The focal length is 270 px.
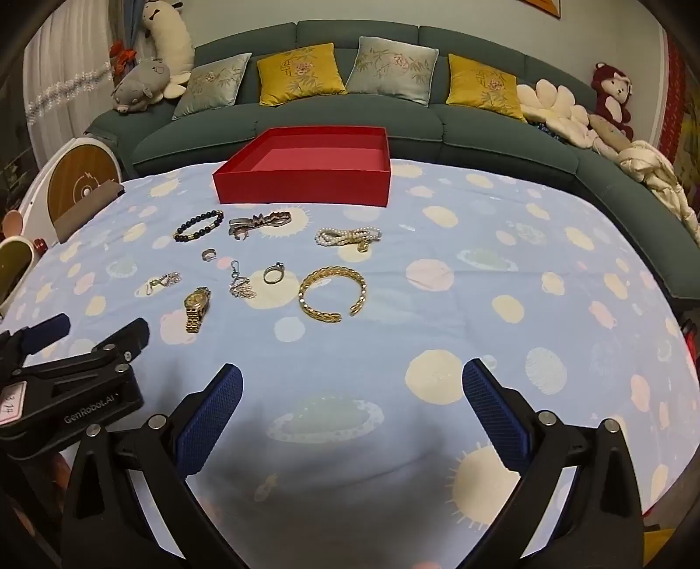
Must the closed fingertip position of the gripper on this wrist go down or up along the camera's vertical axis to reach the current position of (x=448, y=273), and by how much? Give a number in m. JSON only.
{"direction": "up", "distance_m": 0.047}

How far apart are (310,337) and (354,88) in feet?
4.366

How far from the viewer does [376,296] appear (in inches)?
9.09

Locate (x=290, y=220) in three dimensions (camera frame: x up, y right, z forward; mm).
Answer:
(76, -72, 310)

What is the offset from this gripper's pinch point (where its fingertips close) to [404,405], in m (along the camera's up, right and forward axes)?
(-0.045, 0.035, 0.035)

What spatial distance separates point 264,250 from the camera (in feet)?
0.901

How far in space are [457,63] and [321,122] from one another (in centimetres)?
90.0

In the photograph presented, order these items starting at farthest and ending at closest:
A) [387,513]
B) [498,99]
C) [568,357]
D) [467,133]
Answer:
[498,99]
[467,133]
[568,357]
[387,513]

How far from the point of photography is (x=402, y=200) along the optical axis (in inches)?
13.62

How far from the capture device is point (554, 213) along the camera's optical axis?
1.166 feet

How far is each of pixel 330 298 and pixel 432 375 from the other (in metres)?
0.106

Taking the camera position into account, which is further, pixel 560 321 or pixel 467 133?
pixel 467 133

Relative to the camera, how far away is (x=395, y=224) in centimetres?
30.8

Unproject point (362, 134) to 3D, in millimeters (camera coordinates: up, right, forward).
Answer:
(293, 24, 472)

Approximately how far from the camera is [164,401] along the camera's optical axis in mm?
155

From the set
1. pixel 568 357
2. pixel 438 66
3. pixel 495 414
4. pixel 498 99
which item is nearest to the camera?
pixel 495 414

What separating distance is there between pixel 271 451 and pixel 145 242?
0.326 meters

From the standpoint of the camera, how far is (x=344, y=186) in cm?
31.7

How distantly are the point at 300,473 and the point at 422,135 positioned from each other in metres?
1.009

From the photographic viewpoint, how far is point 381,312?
0.220 metres

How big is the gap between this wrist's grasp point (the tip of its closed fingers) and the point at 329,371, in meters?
0.062

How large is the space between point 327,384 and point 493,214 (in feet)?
1.045

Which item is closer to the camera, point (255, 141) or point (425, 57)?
point (255, 141)

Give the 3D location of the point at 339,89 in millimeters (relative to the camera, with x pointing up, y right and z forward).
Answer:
(930, -51, 1046)

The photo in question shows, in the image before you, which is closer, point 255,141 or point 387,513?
point 387,513

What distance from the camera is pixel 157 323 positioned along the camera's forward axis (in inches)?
8.04

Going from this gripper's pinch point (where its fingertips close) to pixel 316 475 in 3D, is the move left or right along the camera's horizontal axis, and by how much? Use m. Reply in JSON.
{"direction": "left", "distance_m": 0.022}
